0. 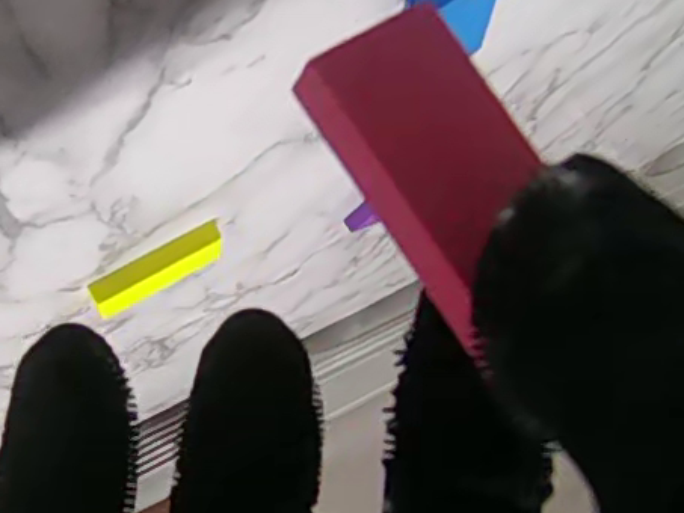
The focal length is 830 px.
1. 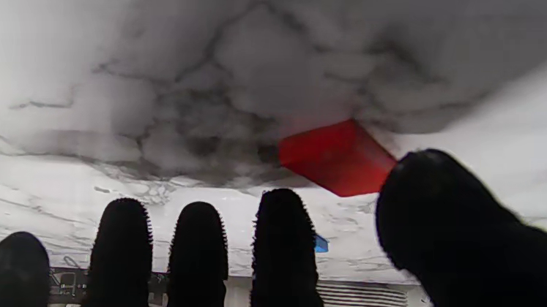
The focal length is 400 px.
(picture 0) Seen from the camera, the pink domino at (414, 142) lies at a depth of 3.8 inches.
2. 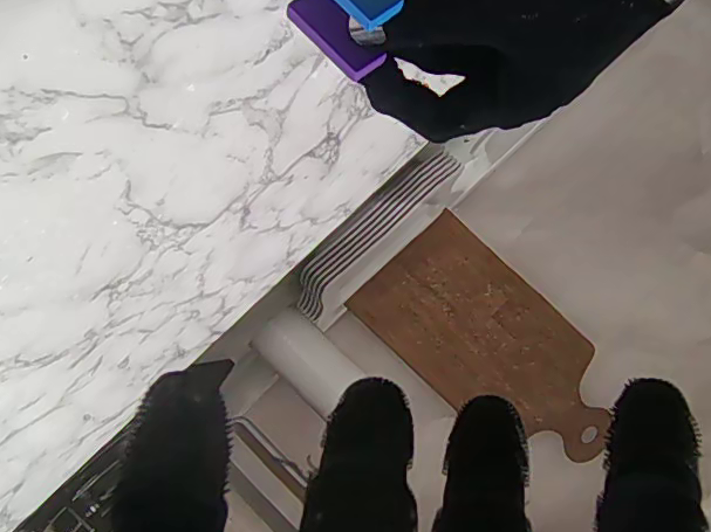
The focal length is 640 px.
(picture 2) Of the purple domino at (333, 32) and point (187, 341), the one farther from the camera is point (187, 341).
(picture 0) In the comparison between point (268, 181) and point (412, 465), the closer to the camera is point (412, 465).
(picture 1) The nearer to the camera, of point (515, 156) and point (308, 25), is point (308, 25).
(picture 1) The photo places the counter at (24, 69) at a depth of 3.0 inches.
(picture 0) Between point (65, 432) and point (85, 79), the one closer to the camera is point (65, 432).
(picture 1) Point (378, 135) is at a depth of 4.6 inches.
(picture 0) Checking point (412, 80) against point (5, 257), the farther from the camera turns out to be point (5, 257).
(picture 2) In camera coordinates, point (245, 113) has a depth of 13.3 inches.
